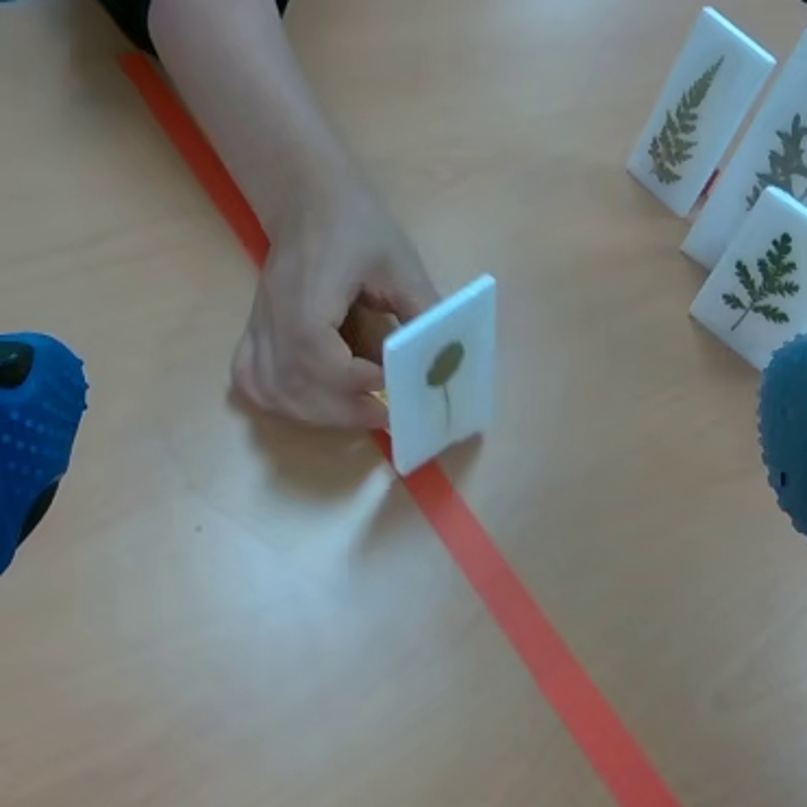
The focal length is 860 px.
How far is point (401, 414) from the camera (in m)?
0.348
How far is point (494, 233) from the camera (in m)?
0.508
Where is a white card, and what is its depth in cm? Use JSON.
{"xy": [718, 77], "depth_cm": 49.1}
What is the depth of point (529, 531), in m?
0.379
